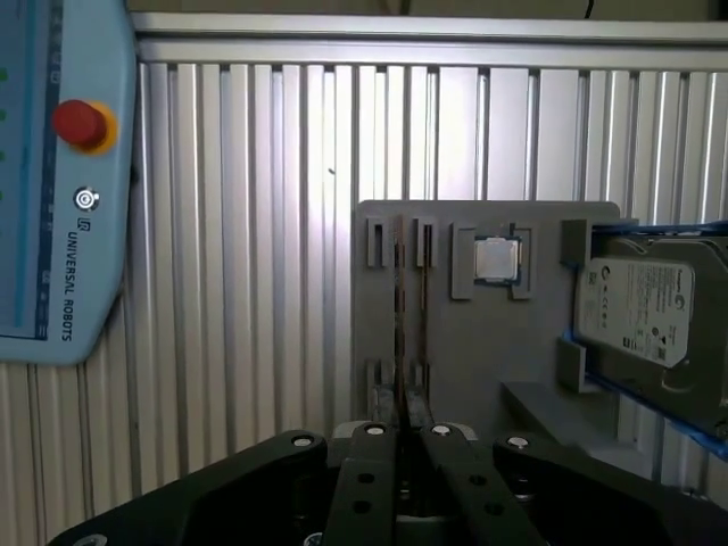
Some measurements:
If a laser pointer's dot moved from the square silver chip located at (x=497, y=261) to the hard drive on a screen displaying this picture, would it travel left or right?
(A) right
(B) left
A
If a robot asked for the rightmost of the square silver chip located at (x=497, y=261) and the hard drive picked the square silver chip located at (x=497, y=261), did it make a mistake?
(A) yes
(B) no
A
